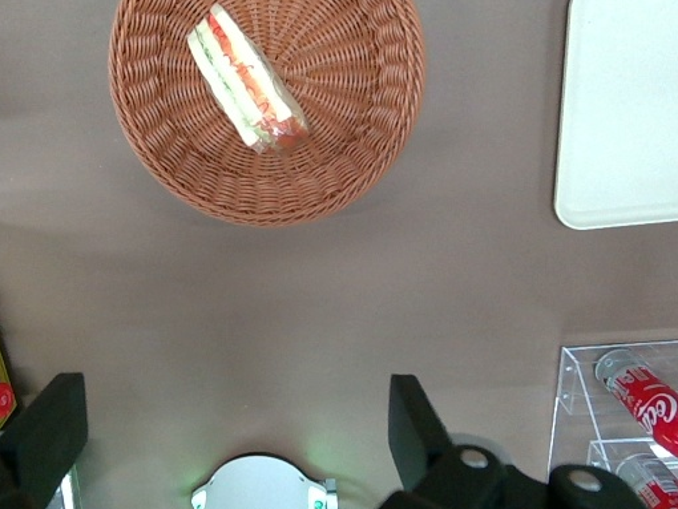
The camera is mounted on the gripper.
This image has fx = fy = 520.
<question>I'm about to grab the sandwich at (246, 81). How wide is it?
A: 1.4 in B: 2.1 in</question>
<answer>B: 2.1 in</answer>
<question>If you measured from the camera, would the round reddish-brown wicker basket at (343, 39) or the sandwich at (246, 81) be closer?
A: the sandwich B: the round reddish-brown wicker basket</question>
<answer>A: the sandwich</answer>
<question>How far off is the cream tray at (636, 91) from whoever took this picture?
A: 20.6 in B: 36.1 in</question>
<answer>A: 20.6 in</answer>
